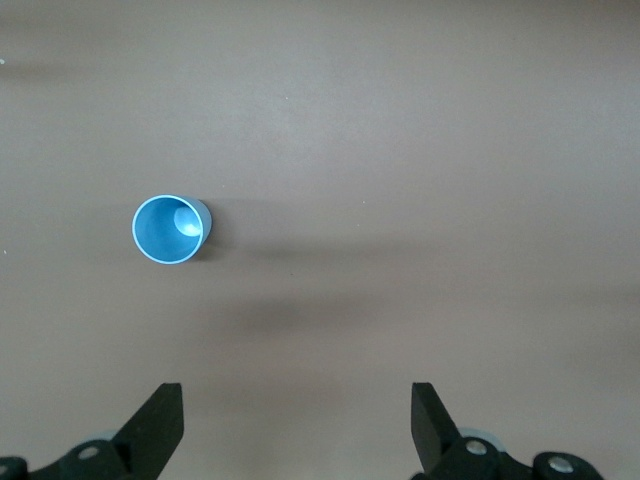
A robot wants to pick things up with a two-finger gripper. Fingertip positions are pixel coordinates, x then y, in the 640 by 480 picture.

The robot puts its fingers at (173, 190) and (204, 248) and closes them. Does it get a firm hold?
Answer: Yes

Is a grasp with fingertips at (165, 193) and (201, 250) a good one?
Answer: Yes

